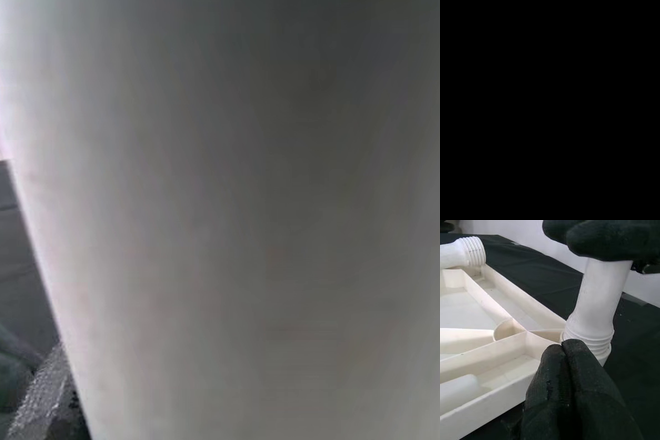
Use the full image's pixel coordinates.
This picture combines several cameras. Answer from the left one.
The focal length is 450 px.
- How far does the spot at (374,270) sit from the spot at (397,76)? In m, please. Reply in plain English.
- The distance separating the spot at (397,76) and the spot at (374,270) is roughly 0.02 metres.
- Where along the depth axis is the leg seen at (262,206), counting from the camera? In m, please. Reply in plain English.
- The distance between the lens and the leg seen at (262,206) is 0.04 metres.
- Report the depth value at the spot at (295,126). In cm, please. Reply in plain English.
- The spot at (295,126) is at a depth of 4 centimetres.
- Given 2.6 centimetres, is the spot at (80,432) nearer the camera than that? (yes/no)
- no
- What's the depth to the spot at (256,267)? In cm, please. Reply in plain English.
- Along the camera's viewing axis, the spot at (256,267) is 5 centimetres out.
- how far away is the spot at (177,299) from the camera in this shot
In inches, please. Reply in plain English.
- The spot at (177,299) has a depth from the camera of 2 inches.
